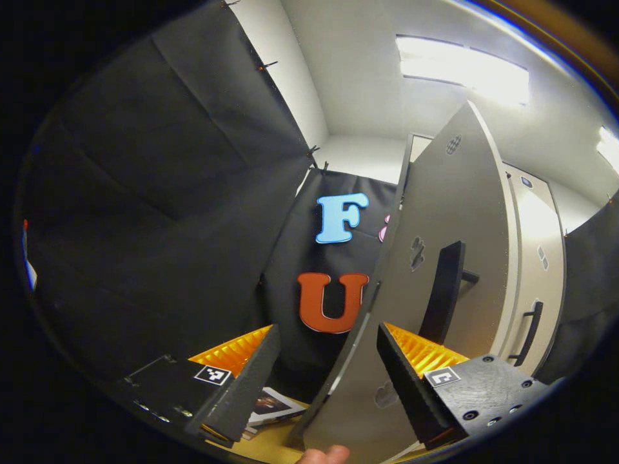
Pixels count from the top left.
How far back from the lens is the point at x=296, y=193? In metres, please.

approximately 1.038 m

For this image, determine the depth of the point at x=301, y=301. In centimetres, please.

approximately 76.4 cm

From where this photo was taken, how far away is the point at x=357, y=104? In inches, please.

approximately 59.1 in

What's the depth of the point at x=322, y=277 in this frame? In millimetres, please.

approximately 785 mm

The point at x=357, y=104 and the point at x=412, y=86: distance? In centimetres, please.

approximately 56.3 cm

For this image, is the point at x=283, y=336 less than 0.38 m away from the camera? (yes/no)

no

